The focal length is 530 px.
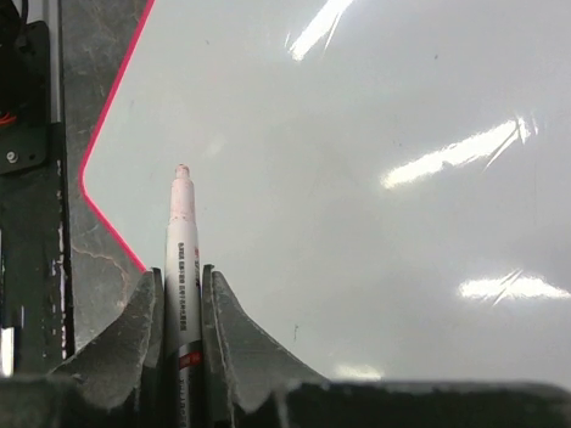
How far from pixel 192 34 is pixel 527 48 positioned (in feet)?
0.66

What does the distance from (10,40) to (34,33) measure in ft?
0.42

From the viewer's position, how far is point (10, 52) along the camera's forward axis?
1.487ft

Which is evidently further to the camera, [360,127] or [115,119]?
[115,119]

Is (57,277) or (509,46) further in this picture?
(57,277)

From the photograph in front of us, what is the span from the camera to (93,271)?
43.5 centimetres

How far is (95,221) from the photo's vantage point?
0.46 m

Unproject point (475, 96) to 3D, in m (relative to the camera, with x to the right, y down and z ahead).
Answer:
(0.087, -0.055, 0.266)

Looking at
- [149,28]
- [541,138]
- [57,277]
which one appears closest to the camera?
[541,138]

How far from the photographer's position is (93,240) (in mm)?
448

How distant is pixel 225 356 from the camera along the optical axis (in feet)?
0.27

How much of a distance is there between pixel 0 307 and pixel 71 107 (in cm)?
21.6

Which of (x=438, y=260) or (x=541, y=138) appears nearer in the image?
(x=541, y=138)

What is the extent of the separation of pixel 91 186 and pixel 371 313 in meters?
0.26

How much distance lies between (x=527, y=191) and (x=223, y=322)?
203 millimetres

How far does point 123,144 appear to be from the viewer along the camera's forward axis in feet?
1.32

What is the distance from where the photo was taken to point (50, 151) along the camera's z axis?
0.49m

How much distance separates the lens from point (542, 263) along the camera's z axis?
258 mm

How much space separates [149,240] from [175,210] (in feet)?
0.83

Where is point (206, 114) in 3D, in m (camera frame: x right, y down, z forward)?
(-0.054, -0.067, 0.351)

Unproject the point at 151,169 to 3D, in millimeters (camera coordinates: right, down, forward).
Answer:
(-101, -34, 386)

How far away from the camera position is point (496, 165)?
0.26m

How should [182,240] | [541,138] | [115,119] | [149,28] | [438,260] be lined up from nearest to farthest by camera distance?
[182,240] → [541,138] → [438,260] → [149,28] → [115,119]
